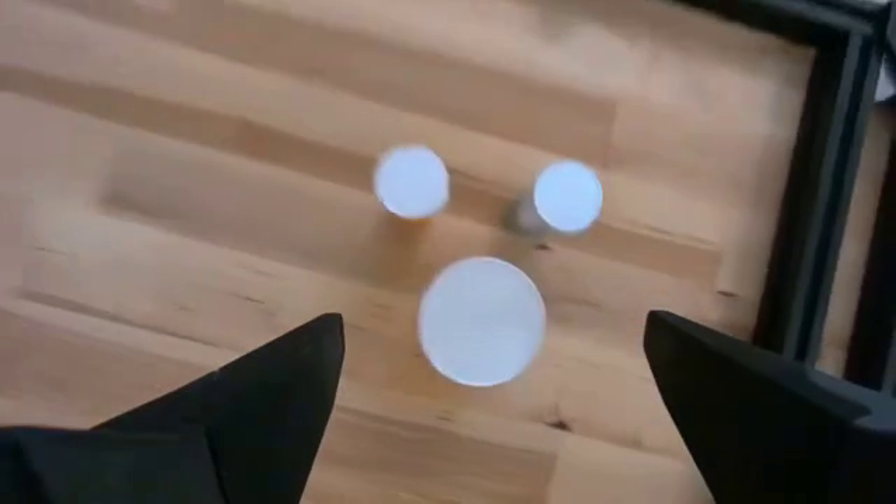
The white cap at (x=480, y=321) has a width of 4.2 cm.
